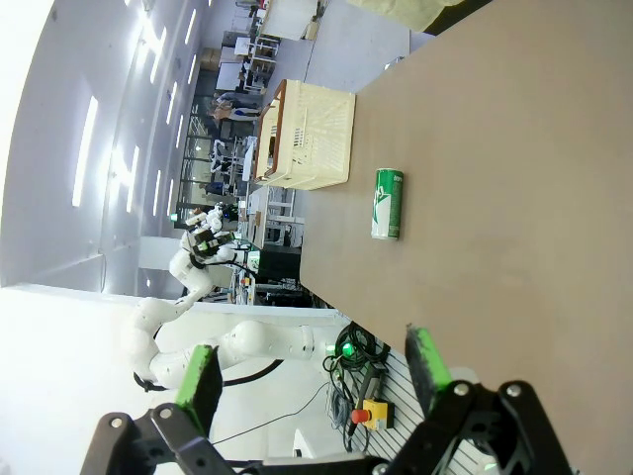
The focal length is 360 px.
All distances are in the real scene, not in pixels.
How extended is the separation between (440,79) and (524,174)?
0.901 feet

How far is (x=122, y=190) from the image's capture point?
4338 mm

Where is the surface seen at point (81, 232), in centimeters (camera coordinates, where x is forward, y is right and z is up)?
(320.1, -251.2, 13.7)

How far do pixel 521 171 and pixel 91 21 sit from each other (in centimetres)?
345.2

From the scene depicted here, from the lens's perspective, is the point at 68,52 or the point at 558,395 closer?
the point at 558,395

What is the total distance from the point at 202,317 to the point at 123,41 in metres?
3.34

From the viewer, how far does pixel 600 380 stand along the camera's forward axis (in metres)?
0.25

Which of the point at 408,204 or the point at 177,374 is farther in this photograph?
the point at 177,374

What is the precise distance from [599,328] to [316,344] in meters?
0.91

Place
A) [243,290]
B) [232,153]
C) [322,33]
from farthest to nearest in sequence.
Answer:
[232,153], [322,33], [243,290]

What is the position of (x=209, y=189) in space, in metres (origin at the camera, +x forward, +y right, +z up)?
(5.493, -1.732, 0.897)

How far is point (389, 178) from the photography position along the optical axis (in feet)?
2.15

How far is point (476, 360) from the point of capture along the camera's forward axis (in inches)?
17.29

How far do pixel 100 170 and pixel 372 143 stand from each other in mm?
3867

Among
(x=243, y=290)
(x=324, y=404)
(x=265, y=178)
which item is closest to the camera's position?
(x=265, y=178)

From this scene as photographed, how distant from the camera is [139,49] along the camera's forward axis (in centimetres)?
374.2

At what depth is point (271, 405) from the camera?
1541 millimetres

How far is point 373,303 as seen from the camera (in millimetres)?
749

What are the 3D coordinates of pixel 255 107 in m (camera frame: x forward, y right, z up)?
(5.545, -1.011, 2.300)

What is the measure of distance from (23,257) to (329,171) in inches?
99.62

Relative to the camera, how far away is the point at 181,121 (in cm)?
525.3

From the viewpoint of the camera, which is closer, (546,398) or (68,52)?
(546,398)

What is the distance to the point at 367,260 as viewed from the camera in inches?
31.22
